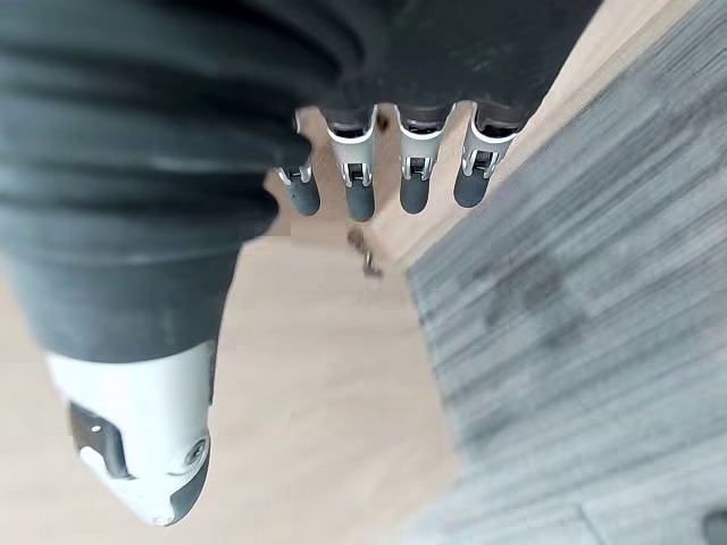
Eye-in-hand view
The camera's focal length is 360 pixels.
**Question:** What's the depth of point [508, 303] in this frame?
(A) 12 inches
(B) 25 inches
**Answer:** (B)

**Question:** Is point [716, 233] more distant from the camera than 8.4 inches?
(A) No
(B) Yes
**Answer:** (B)

**Question:** Please report the distance between the lens and point [515, 355].
(A) 14 inches
(B) 42 inches
(C) 25 inches
**Answer:** (C)

**Question:** How much distance separates the camera from point [535, 147]?
(A) 39 inches
(B) 24 inches
**Answer:** (B)

**Question:** Give an estimate of the distance between point [716, 233] and point [372, 425].
(A) 44 inches
(B) 21 inches
(C) 93 inches
(D) 10 inches
**Answer:** (B)

**Question:** What's the depth to point [382, 462]?
(A) 29 inches
(B) 13 inches
(C) 19 inches
(D) 8 inches
**Answer:** (C)

**Question:** What's the depth to point [372, 425]?
(A) 40 inches
(B) 20 inches
(C) 80 inches
**Answer:** (B)

